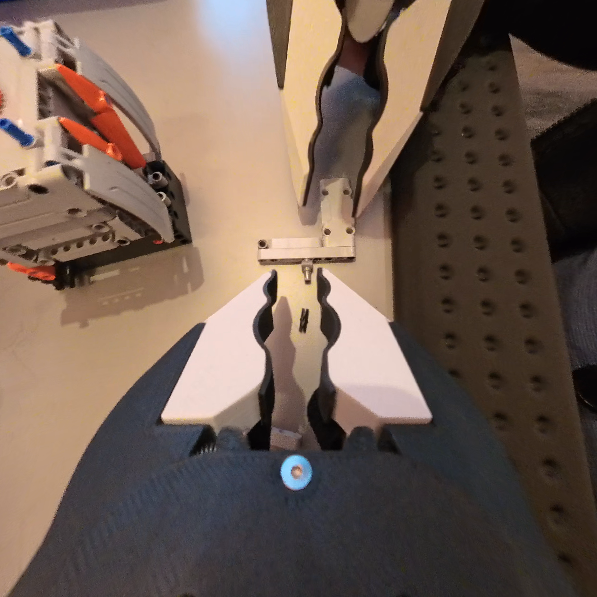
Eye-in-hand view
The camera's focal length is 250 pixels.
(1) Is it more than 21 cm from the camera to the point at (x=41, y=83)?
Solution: Nope.
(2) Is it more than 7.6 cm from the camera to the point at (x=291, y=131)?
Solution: Yep.
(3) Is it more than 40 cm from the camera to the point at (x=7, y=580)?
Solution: Nope.
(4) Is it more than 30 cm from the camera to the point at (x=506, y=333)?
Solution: Nope.
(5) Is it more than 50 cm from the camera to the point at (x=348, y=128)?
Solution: Nope.
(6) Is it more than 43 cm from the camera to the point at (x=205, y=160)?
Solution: Nope.
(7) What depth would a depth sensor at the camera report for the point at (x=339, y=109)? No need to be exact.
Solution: 22 cm.
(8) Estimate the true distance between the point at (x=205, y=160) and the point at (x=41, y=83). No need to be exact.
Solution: 11 cm.
